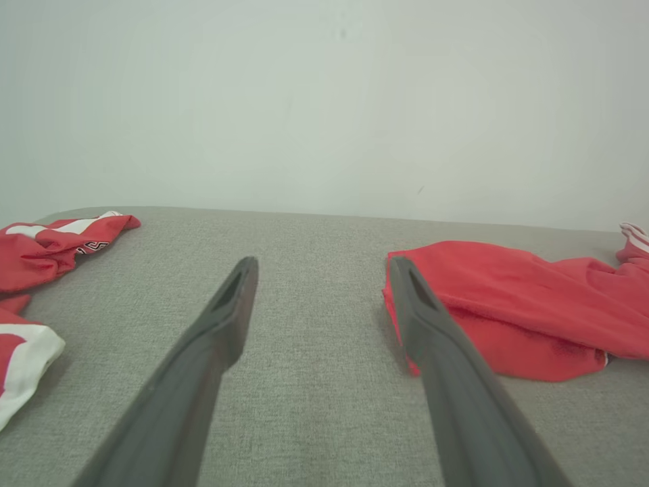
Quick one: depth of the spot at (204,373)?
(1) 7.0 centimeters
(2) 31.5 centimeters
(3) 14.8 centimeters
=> (1) 7.0 centimeters
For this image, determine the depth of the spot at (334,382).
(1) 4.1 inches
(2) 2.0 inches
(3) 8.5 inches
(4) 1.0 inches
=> (3) 8.5 inches
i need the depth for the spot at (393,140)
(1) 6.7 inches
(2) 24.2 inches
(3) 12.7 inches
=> (2) 24.2 inches
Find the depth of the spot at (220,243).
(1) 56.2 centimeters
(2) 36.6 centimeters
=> (2) 36.6 centimeters
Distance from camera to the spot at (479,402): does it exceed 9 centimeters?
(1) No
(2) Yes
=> (1) No
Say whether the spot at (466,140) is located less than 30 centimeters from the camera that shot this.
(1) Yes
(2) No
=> (2) No
